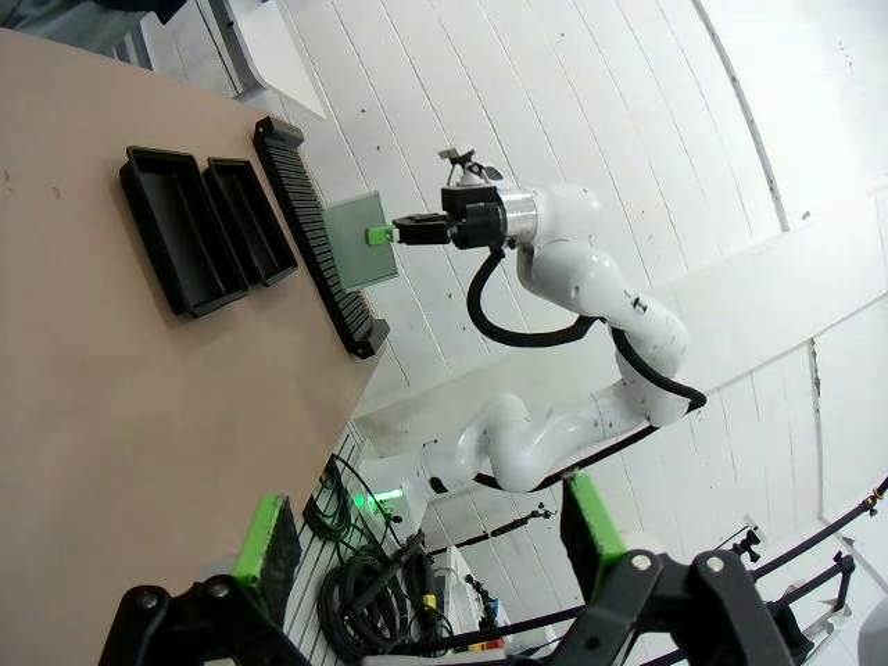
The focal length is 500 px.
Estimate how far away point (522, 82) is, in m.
1.869
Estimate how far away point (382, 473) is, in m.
1.036
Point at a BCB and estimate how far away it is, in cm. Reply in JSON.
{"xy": [358, 240], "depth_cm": 62.5}
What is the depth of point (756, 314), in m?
1.965
